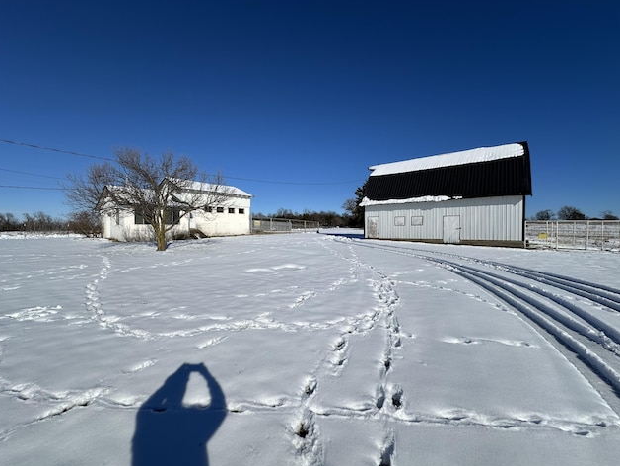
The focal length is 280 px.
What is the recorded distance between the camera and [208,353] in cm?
327

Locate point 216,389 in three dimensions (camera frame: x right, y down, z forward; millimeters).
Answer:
(-873, 1457, 2607)

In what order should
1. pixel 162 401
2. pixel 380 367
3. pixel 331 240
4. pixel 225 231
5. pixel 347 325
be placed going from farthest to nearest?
pixel 225 231 → pixel 331 240 → pixel 347 325 → pixel 380 367 → pixel 162 401

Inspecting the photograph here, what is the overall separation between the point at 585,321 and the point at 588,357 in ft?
5.16

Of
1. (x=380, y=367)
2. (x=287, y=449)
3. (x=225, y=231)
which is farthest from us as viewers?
(x=225, y=231)

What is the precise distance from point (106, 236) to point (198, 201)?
16741 millimetres

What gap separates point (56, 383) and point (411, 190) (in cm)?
2310

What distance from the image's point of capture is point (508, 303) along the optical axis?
17.8 feet

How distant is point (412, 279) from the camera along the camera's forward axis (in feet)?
24.8

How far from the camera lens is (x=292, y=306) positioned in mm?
5134

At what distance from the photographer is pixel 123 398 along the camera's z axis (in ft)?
8.03

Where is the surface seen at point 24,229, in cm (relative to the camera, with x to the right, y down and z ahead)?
(-5325, -60, 5195)

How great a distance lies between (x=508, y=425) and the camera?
84.5 inches

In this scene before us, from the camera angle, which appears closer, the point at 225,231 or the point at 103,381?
the point at 103,381

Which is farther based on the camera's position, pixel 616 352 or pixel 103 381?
pixel 616 352

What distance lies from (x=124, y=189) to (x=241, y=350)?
568 inches

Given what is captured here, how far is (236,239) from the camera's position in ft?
81.4

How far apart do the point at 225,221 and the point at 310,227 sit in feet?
80.5

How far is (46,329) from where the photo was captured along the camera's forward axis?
4075 mm

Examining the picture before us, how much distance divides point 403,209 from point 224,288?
18.9 m

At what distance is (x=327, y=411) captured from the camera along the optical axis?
2.29 metres

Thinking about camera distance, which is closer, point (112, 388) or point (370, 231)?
point (112, 388)

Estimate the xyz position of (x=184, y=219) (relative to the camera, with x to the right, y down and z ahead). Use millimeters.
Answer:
(-11449, -1197, 25578)
